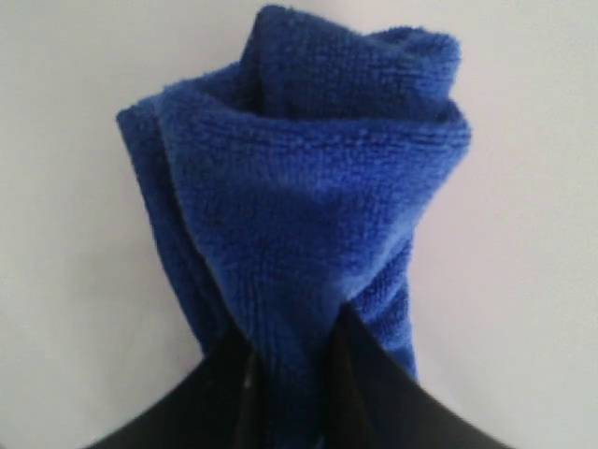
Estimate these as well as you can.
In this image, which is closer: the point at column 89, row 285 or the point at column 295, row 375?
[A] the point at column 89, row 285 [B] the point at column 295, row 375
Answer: B
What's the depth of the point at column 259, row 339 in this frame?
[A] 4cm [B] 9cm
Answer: B
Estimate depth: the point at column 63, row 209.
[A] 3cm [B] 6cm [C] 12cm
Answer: C
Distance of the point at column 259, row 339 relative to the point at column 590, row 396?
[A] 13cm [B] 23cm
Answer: A
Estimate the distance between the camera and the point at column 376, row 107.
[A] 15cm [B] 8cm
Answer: B
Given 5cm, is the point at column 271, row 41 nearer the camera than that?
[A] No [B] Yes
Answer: A
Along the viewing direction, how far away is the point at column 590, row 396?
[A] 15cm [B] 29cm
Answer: A
